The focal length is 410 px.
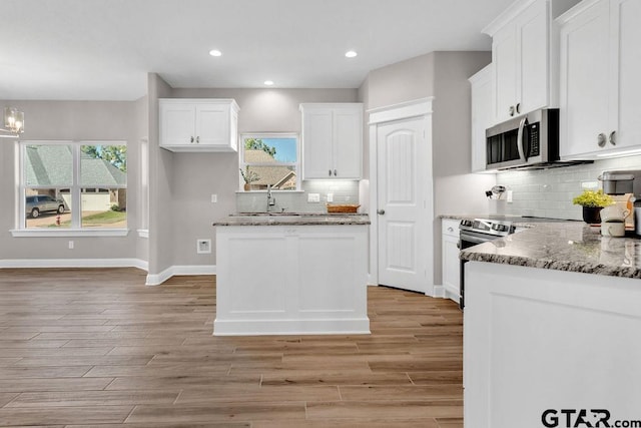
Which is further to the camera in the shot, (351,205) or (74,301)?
(351,205)

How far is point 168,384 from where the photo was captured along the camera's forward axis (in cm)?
246

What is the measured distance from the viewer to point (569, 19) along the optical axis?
2.88 meters

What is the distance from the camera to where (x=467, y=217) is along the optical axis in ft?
13.3

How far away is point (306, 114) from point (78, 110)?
3925 mm

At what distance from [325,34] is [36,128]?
5.35 meters

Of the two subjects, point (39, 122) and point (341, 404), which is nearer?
point (341, 404)

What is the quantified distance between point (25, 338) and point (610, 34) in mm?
4733

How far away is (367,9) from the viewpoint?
3658mm

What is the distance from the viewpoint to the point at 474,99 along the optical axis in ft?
14.8

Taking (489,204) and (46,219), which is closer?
(489,204)

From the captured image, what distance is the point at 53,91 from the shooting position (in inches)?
245

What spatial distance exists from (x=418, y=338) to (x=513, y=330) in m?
2.03

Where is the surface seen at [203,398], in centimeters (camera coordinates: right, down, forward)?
(-65, 103, 229)

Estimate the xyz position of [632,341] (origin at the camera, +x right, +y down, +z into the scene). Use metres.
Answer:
(0.85, 0.35, 1.11)

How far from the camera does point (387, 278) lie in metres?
5.12

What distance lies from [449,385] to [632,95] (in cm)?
201

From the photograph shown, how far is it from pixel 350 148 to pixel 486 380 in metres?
4.63

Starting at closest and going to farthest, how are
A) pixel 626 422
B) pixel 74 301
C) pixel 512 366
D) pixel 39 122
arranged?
pixel 626 422, pixel 512 366, pixel 74 301, pixel 39 122

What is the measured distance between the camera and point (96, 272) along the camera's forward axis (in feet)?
20.7

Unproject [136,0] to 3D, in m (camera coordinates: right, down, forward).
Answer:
(-1.56, -1.81, 3.46)

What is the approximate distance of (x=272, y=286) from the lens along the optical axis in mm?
3379

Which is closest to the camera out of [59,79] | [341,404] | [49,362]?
[341,404]
